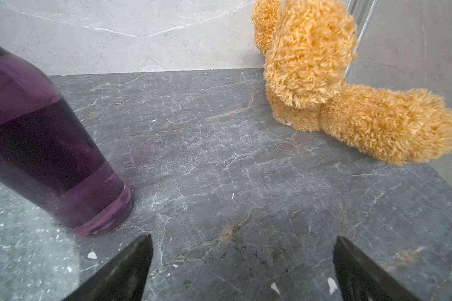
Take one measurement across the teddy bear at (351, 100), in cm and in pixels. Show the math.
Actual size ~ 24.1 cm
Opposite edges: (253, 8), (416, 162)
Size in the image = sqrt((416 - 253)**2 + (162 - 8)**2) = 224 px
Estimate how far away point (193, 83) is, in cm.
37.3
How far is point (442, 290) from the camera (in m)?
0.154
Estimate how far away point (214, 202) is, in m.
0.200
